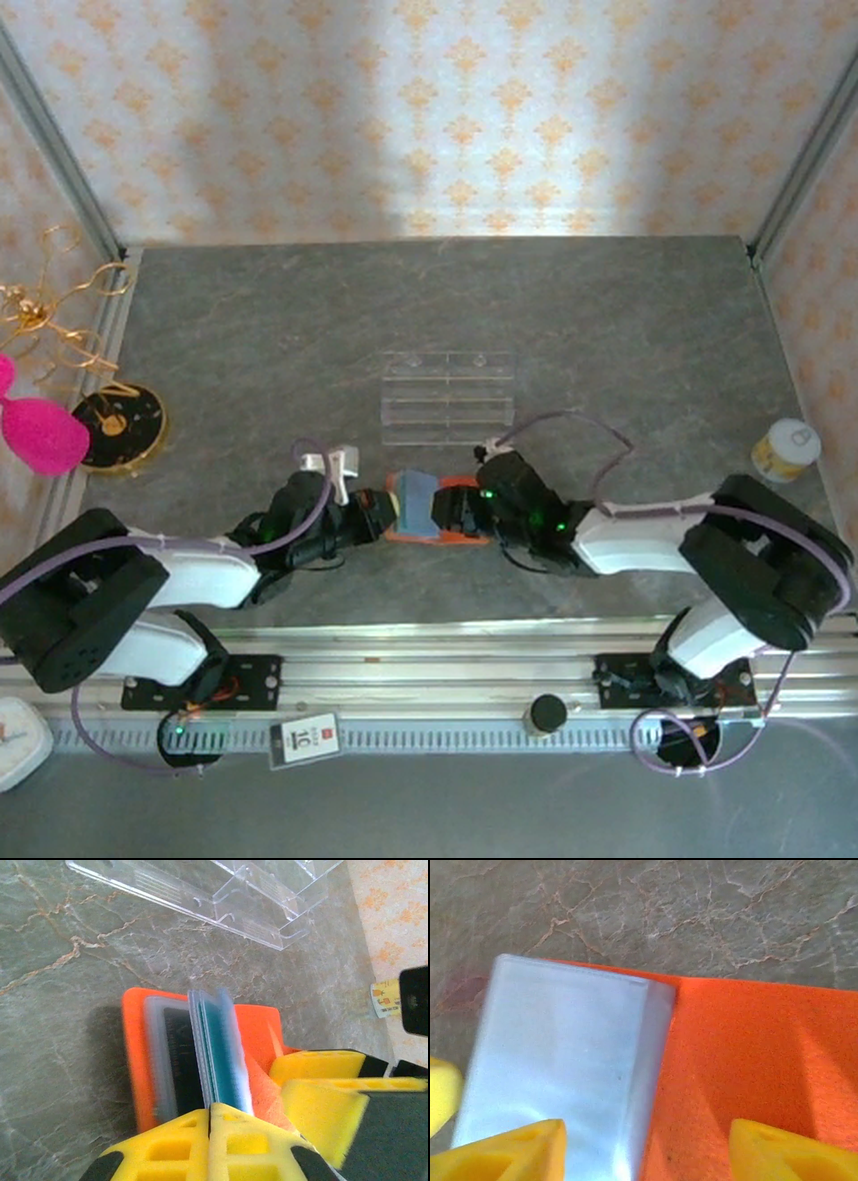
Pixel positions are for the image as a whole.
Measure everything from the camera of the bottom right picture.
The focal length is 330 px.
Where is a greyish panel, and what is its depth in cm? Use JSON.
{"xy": [560, 1064], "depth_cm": 10.8}
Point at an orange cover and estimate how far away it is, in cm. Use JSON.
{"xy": [779, 1064], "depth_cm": 9.5}
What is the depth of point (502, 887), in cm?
21.1
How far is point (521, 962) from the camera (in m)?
0.112
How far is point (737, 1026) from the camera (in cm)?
10.5
